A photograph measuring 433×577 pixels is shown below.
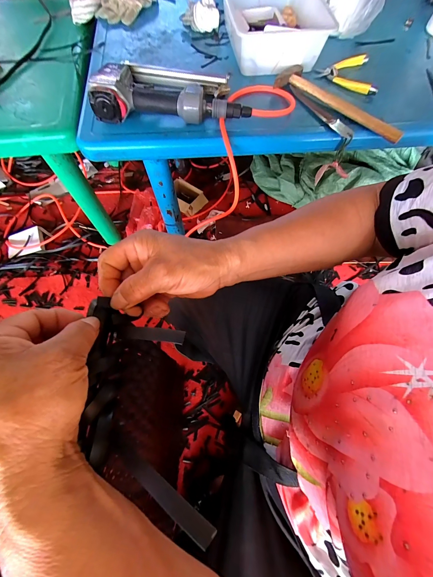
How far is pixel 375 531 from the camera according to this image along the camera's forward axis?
14.4 cm

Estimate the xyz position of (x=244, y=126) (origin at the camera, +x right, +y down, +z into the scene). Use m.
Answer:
(0.053, -0.311, 0.463)

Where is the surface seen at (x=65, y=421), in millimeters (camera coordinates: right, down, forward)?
(-79, 70, 126)

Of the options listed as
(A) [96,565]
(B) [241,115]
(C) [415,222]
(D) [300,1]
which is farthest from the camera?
(D) [300,1]

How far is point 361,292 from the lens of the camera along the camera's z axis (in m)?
0.222

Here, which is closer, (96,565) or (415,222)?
(96,565)

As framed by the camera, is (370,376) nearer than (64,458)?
No

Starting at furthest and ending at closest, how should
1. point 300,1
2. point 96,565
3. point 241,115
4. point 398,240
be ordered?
point 300,1
point 241,115
point 398,240
point 96,565

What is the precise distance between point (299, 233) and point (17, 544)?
10.51 inches

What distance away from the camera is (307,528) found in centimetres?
26.2

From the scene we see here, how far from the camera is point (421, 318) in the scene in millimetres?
166

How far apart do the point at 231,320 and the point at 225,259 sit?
0.210m

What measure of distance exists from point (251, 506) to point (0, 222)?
128.5 centimetres

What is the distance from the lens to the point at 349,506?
162mm

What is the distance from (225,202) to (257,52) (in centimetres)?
60.1

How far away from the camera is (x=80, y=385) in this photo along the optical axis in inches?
5.35

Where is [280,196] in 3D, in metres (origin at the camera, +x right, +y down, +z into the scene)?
(0.272, -0.390, 1.020)

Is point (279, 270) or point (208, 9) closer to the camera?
point (279, 270)

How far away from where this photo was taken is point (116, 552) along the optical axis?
0.381ft

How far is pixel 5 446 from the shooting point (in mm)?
110

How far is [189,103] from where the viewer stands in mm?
437

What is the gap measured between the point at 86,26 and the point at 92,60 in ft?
0.617

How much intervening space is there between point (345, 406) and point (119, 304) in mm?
196
